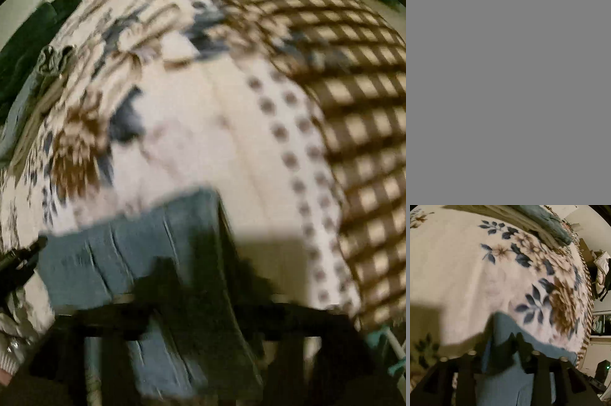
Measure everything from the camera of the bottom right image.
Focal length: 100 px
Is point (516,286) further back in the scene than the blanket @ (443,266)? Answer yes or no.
yes
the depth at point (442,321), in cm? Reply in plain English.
Looking through the camera, point (442,321) is about 9.3 cm away.
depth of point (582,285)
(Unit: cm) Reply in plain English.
From the viewpoint of this photo, point (582,285) is 31.1 cm away.
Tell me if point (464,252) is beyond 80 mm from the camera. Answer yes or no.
yes
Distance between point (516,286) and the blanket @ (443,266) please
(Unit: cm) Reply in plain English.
A string stretched from point (516,286) to the blanket @ (443,266) would measure 11.2 cm.
